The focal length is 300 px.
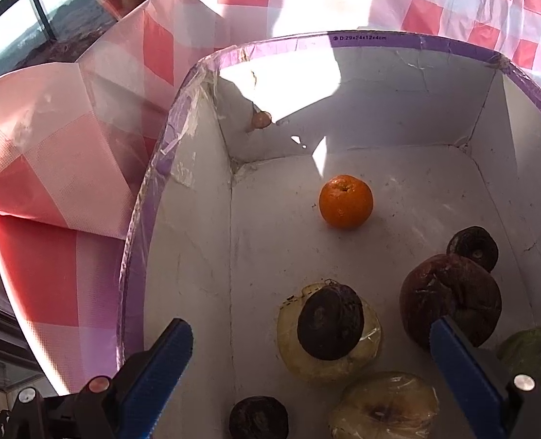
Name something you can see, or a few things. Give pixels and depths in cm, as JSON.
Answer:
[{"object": "dark fruit", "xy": [259, 426], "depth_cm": 14.6}, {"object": "lone orange", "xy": [345, 201], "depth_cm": 21.3}, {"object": "large shrivelled brown fruit", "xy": [450, 298], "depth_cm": 13.7}, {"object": "pale wrapped fruit", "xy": [309, 359], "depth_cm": 15.4}]

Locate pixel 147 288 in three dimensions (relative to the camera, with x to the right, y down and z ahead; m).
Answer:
(-0.055, 0.029, 0.122)

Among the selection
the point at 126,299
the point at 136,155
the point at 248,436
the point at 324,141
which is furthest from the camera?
the point at 324,141

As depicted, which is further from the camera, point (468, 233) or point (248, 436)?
point (468, 233)

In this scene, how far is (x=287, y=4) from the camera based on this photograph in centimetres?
27.4

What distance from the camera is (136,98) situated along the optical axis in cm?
17.3

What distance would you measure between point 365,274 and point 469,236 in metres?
0.085

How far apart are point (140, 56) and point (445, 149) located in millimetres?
283

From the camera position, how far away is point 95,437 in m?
0.047

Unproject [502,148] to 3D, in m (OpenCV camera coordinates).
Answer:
(0.196, -0.066, 0.197)

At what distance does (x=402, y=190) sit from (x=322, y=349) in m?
0.164

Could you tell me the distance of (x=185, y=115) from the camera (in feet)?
0.561

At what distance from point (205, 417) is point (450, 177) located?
27.4cm

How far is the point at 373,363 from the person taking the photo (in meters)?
0.176

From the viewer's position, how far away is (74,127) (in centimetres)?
10.5

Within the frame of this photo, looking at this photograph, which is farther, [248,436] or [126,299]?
[248,436]

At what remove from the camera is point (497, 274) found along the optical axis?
187 millimetres

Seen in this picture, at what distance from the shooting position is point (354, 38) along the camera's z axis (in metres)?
0.188
